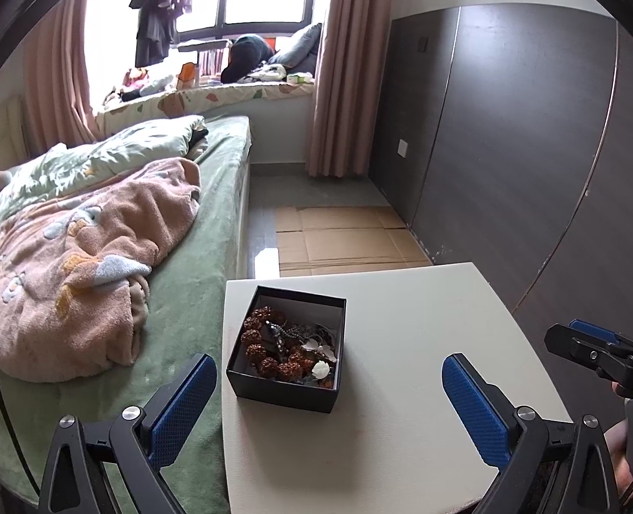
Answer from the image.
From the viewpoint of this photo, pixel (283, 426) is 23.2 cm away.
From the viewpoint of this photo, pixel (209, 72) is 178.8 cm away.
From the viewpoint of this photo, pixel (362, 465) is 20.2 cm away.
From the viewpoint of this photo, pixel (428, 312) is 36.3 cm away.
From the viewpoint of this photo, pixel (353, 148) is 166.1 cm away.
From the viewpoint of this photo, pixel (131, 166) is 62.7 cm away.
